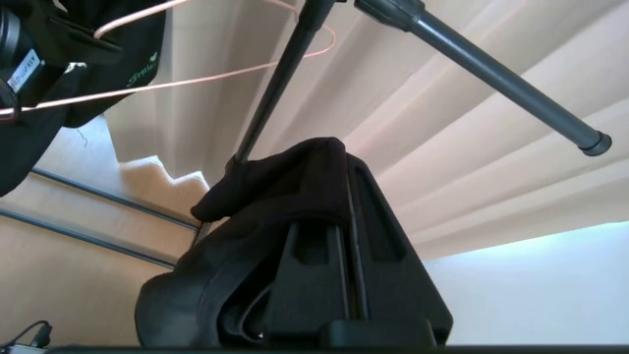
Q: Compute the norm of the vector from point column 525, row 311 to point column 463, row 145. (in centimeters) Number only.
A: 51.1
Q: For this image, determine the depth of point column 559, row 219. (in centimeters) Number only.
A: 85.5
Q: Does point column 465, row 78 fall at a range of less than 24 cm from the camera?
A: No.
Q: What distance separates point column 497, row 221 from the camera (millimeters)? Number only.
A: 963
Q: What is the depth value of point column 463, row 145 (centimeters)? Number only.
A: 72.2
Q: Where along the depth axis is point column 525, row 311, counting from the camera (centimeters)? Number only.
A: 85.3
